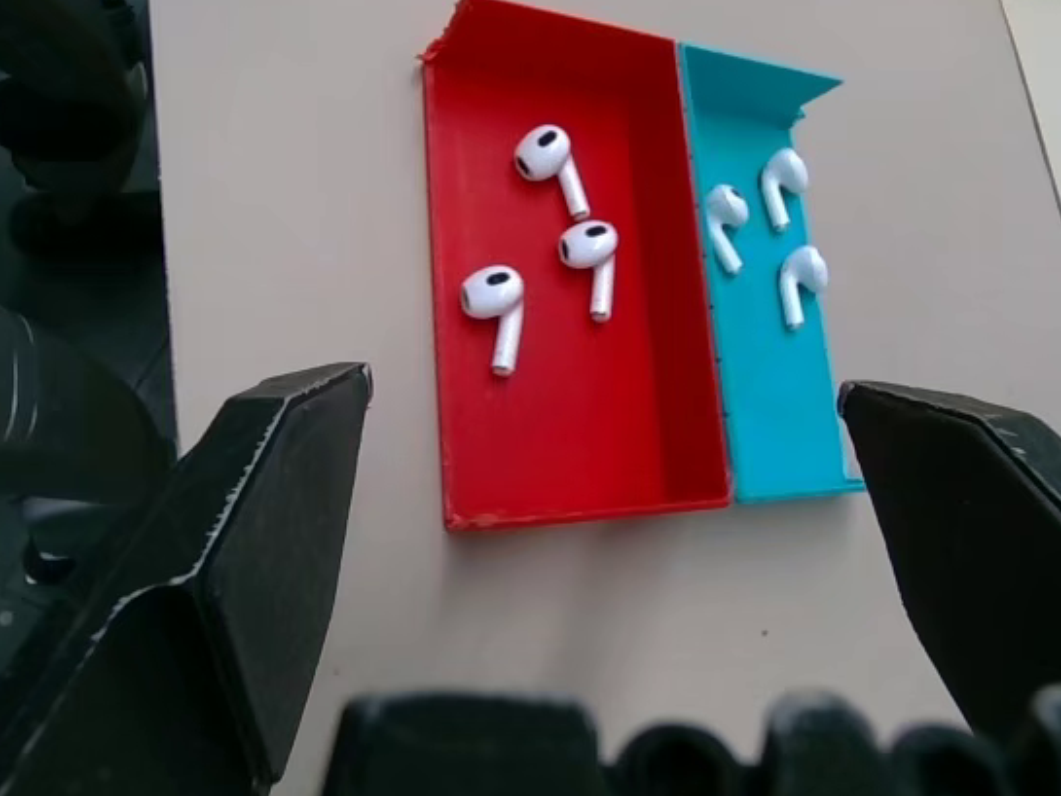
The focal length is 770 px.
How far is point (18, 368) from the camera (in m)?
0.349
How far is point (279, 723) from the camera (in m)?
0.069
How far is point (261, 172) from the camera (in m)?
0.206
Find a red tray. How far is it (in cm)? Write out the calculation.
Location: (602, 427)
Edges: (560, 17), (588, 518)
Size in pixels = sqrt((588 - 560)**2 + (518 - 17)**2) = 502 px
Actual size ~ 14.5 cm
Distance from the camera = focal length * actual size / size in pixels = 770 * 14.5 / 502 = 22.2 cm
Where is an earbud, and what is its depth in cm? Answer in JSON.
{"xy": [542, 154], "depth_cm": 22.8}
